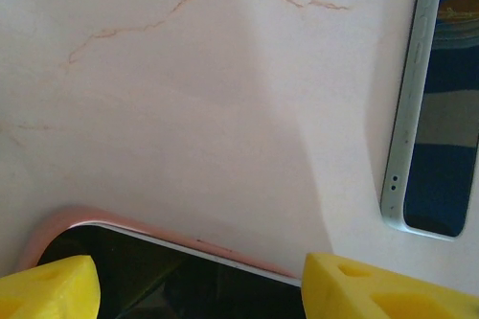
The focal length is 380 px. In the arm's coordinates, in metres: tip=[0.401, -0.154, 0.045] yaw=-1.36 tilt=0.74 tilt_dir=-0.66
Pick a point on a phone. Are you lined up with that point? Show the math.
Phone: pixel (451, 47)
Spot straight below the gripper: (159, 252)
Offset right in the picture ≈ 0.171 m
Offset up in the picture ≈ 0.078 m
Picture right, in the arm's axes = (cos(yaw), sin(yaw)) = (cos(-1.36), sin(-1.36)) = (0.209, -0.978)
Picture up, in the arm's axes = (-sin(yaw), cos(yaw)) = (0.978, 0.209)
Move = offset right * picture right + offset up * picture up = 0.171 * (0.209, -0.978) + 0.078 * (0.978, 0.209) = (0.112, -0.151) m
Goal = tip + move = (0.401, -0.154) + (0.112, -0.151) = (0.513, -0.305) m
Distance to move = sqrt(0.112^2 + (-0.151)^2) = 0.188 m
Lined up (within 0.02 m)? 0.188 >= 0.02, so no
